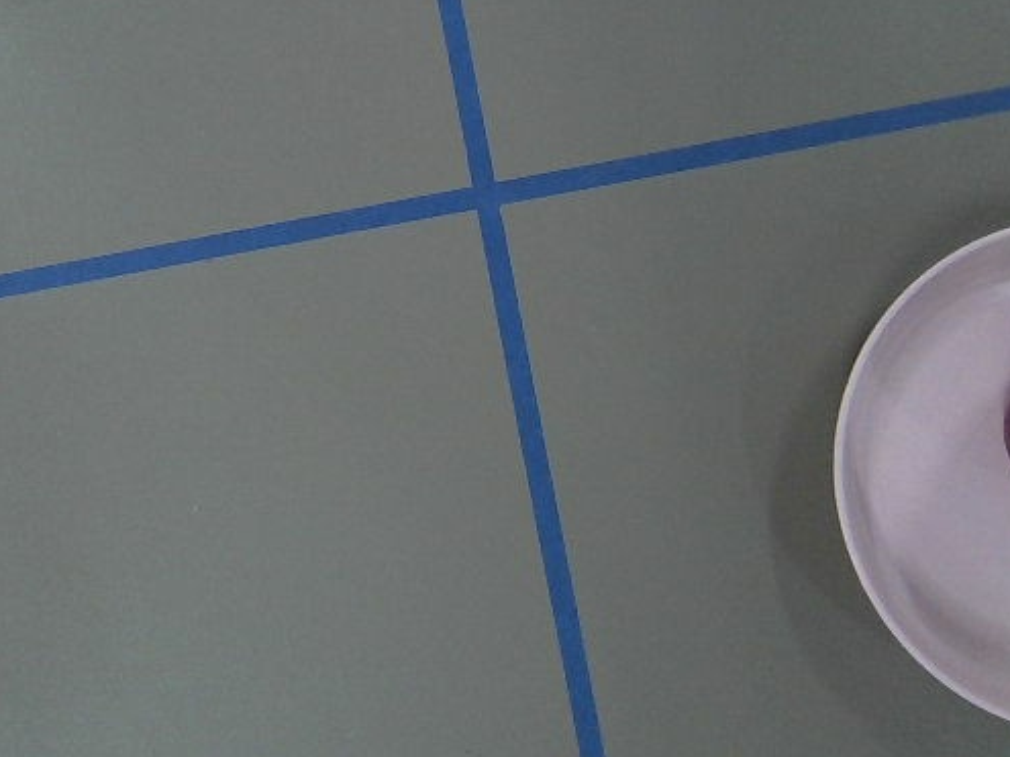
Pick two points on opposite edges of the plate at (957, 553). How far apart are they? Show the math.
Real span ≈ 16.7 cm
Edges: (951, 256), (951, 688)
Apparent span = 688 - 256 = 432 px
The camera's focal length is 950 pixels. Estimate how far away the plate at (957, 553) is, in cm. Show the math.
Depth = focal length · real span / apparent span = 950 · 16.7 / 432 = 36.7 cm
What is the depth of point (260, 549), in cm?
40.5
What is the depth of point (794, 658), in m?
0.39
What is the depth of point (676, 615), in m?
0.40
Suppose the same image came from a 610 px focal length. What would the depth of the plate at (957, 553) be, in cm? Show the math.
Depth = focal length · real span / apparent span = 610 · 16.7 / 432 = 23.6 cm
